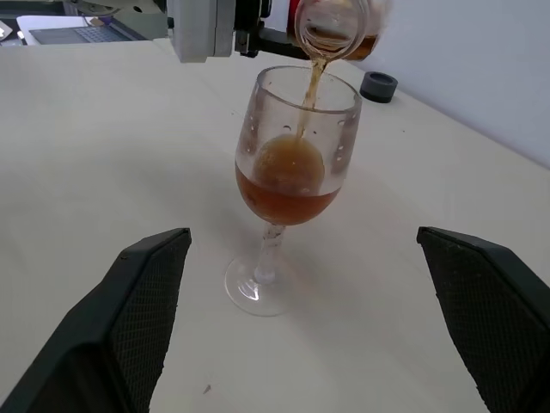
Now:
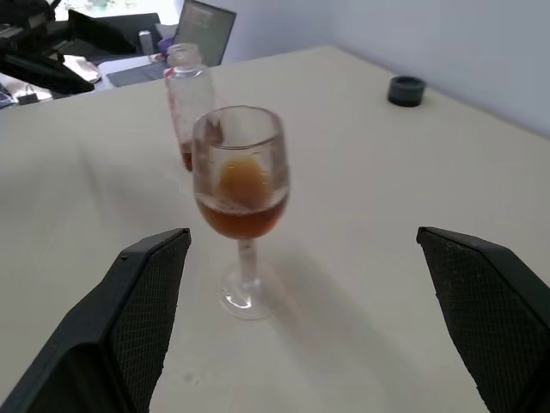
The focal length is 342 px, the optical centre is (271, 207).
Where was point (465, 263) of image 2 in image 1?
on the gripper
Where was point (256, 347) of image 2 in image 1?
[276, 345]
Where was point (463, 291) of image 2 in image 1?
on the gripper
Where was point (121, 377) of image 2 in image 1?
on the gripper
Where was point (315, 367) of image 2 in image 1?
[342, 365]
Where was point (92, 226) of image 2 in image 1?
[50, 204]
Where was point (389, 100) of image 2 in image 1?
[361, 94]
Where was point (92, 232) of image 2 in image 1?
[51, 211]
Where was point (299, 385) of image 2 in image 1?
[329, 386]
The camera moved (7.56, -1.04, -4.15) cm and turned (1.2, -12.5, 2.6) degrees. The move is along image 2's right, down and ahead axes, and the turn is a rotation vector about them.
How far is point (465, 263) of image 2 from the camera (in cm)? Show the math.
Same point in image 1: it moves with the camera, so can't triangulate
Estimated depth ≈ 8.0 cm
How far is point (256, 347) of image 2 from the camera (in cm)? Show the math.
Same point in image 1: (276, 345)
Lens distortion: small
With the camera's turn undone = (276, 345) rotated by (-1.2, 12.5, -2.6) degrees = (359, 356)
Parallax in x = 359 - 256 = 103 px
Pixels from centre = 359 - 271 = 88 px
Depth = (focal length · move right - pixels from centre · move ahead) / parallax = (342 · 7.56 - 88 · (-4.15)) / 103 = (2585.52 - (-365.2)) / 103 = 2950.72 / 103 = 28.6 cm
